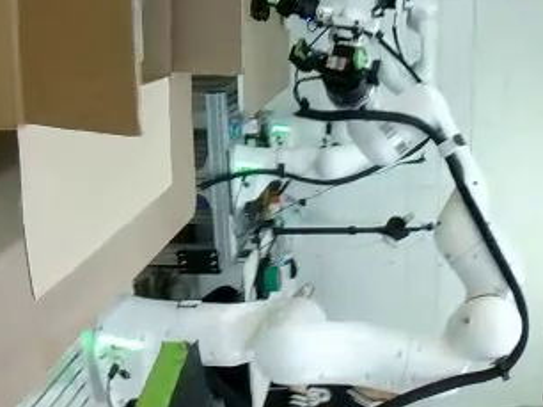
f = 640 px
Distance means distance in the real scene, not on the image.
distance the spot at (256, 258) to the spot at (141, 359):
1.2 metres
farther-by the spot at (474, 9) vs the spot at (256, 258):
0.9 metres
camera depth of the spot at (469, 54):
3.2 metres
